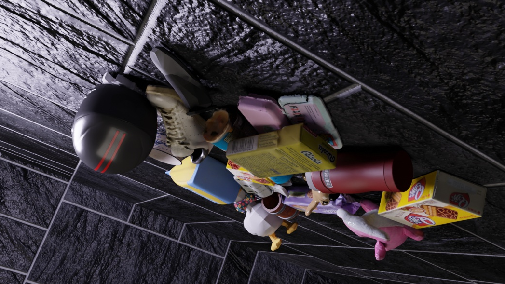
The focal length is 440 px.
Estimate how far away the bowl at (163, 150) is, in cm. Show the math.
Opposite edges: (150, 152), (181, 163)
Physical span parallel to the image plane ≈ 8.8 cm
Span in the image = √((181 - 150)² + (163 - 152)²) = 33 px
Depth = focal length · physical span / span in the image = 440 · 8.8 / 33 = 117.3 cm
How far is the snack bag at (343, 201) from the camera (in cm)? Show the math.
Opposite edges: (283, 196), (359, 208)
Physical span parallel to the image plane ≈ 20.9 cm
Span in the image = √((359 - 283)² + (208 - 196)²) = 77 px
Depth = focal length · physical span / span in the image = 440 · 20.9 / 77 = 119.4 cm
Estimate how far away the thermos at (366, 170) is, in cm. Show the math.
Opposite edges: (305, 174), (413, 174)
Physical span parallel to the image plane ≈ 21.4 cm
Span in the image = 413 - 305 = 108 px
Depth = focal length · physical span / span in the image = 440 · 21.4 / 108 = 87.2 cm
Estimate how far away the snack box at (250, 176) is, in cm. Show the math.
Opposite edges: (226, 163), (274, 185)
Physical span parallel to the image plane ≈ 12.9 cm
Span in the image = √((274 - 226)² + (185 - 163)²) = 53 px
Depth = focal length · physical span / span in the image = 440 · 12.9 / 53 = 107.1 cm
